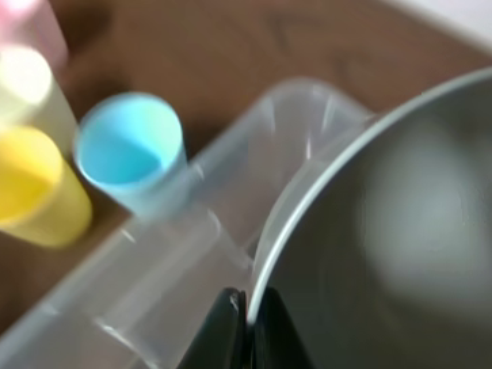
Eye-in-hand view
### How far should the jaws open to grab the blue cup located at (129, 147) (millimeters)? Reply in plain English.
The physical width of the blue cup located at (129, 147) comes out to 77 millimeters.

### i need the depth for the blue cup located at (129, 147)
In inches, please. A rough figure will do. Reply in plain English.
From the lens, the blue cup located at (129, 147) is about 14 inches away.

